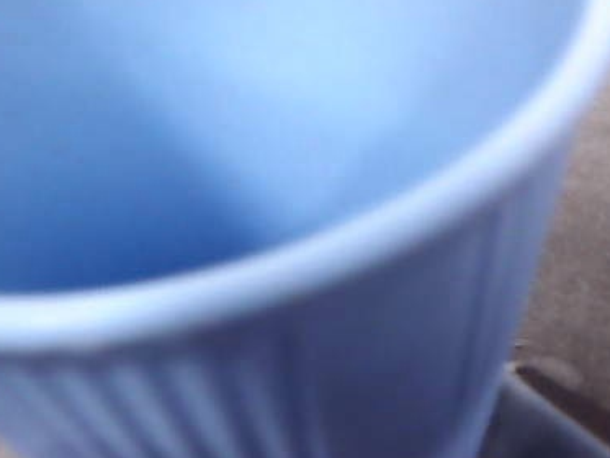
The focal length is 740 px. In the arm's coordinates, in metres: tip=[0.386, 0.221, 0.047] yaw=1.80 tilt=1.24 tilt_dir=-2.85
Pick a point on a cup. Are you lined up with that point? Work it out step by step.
Cup: at (231, 234)
Where the gripper would land if it went straight down: (250, 449)
Error right in the picture ≈ 0.003 m
Error up in the picture ≈ 0.021 m
Picture right, in the arm's axes = (cos(yaw), sin(yaw)) = (cos(1.80), sin(1.80)) = (-0.227, 0.974)
Picture up, in the arm's axes = (-sin(yaw), cos(yaw)) = (-0.974, -0.227)
Move = error right × picture right + error up × picture up = 0.003 × (-0.227, 0.974) + 0.021 × (-0.974, -0.227) = (-0.021, -0.002) m
Target = tip + move = (0.386, 0.221) + (-0.021, -0.002) = (0.365, 0.219) m
Length of the move = √((-0.021)² + (-0.002)²) = 0.021 m
Lined up (within 0.02 m)? 0.021 ≥ 0.02, so no
